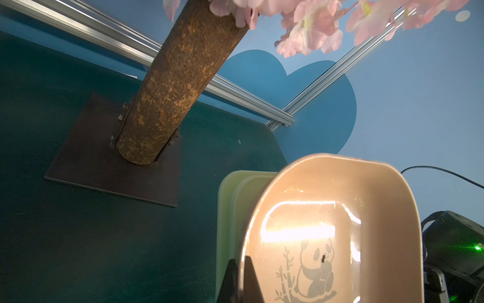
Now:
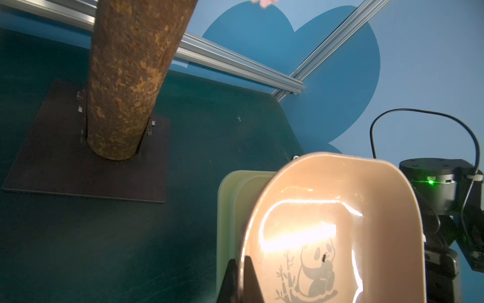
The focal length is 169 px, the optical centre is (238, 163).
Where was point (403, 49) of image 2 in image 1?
[373, 96]
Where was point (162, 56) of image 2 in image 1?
[203, 82]
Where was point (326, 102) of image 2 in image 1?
[313, 133]
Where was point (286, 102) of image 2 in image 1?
[278, 132]
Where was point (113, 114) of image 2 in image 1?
[152, 121]
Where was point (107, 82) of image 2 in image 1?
[157, 96]
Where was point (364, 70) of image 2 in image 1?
[344, 110]
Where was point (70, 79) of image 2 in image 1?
[105, 94]
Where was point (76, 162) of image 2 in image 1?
[105, 162]
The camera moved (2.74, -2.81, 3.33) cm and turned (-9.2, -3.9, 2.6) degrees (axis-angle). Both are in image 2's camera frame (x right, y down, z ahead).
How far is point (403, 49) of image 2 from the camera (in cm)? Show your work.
Match in image 1: (373, 96)
Lens distortion: small, but non-square pixels can throw off triangulation
Estimated depth ~ 44.3 cm
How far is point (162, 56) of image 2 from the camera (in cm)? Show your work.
Match in image 1: (203, 82)
Lens distortion: small, but non-square pixels can throw off triangulation
Estimated depth ~ 12.3 cm
